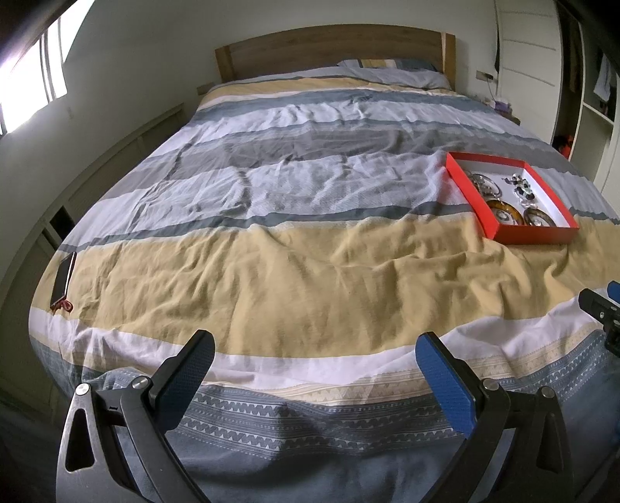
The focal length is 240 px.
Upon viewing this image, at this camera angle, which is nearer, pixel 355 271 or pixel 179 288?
pixel 355 271

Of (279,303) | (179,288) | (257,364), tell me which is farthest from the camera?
(179,288)

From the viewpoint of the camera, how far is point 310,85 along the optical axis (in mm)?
1090

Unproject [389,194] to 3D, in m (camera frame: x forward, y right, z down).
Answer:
(0.321, 0.107, -0.100)

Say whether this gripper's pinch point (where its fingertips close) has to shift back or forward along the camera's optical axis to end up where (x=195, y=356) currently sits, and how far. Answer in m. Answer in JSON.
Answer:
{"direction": "back", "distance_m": 0.046}

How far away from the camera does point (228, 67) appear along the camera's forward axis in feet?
4.220

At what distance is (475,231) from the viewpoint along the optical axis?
25.6cm

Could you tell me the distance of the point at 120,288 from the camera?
0.884ft

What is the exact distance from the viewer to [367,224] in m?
0.282

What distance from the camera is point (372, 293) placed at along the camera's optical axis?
0.208 meters

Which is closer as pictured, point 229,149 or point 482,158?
point 482,158

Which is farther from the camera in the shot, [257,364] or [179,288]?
[179,288]

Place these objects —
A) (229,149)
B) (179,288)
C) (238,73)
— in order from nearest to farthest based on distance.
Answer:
1. (179,288)
2. (229,149)
3. (238,73)

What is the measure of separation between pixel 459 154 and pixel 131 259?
60.0 cm

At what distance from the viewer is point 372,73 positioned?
3.763ft

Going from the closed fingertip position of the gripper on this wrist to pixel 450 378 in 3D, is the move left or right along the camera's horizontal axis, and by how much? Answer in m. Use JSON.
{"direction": "right", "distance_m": 0.051}

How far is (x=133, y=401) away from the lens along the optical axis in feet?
0.165

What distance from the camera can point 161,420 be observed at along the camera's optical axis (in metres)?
0.053

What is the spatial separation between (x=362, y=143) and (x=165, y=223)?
16.34 inches

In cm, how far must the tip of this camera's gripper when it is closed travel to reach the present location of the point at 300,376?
7.5

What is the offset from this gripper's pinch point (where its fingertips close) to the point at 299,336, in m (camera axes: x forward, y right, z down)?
(0.067, -0.013, 0.028)

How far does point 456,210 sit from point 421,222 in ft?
0.236

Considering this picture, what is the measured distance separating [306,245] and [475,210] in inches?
9.68

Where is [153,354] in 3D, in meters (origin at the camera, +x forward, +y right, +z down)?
(0.194, -0.167, 0.094)

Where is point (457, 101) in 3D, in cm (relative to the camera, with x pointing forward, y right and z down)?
(83.0, 71.7, -81.4)

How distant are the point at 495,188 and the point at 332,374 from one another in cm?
41.1

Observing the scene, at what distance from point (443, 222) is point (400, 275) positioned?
116 millimetres
